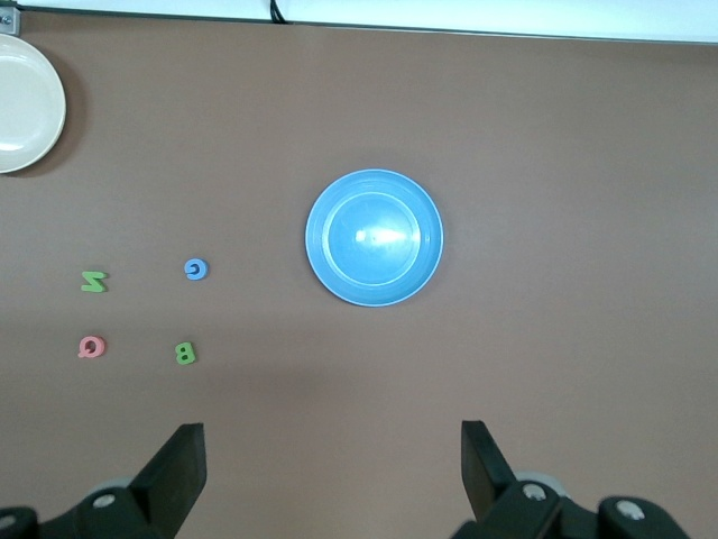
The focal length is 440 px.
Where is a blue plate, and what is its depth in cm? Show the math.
Pixel: (375, 233)
Opposite edges: (305, 238), (442, 238)
Size in the image = 442 - 305 = 137 px
Real size ~ 19.8 cm
Depth = focal length * real size / size in the image = 440 * 19.8 / 137 = 63.6 cm
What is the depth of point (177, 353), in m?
0.65
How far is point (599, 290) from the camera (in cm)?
65.4
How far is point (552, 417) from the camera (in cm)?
65.4
